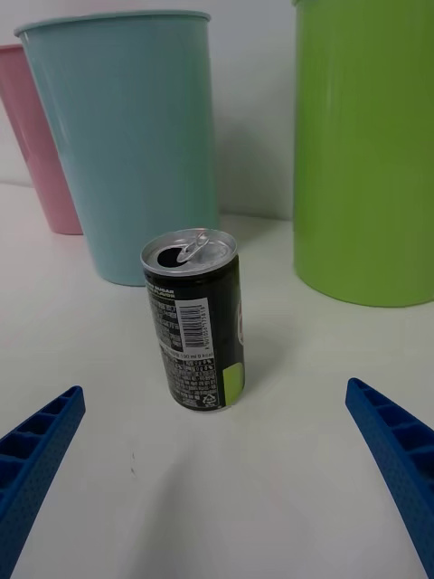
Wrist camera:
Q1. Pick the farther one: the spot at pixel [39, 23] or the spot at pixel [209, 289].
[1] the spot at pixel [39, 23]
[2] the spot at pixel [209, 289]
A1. 1

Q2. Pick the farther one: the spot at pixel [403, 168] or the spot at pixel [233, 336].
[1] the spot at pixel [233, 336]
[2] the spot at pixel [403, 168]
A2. 2

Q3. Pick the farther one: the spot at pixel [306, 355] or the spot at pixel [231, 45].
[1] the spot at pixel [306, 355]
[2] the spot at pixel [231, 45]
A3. 2

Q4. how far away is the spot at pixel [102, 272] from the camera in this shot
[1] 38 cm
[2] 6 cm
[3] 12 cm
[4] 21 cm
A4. 1

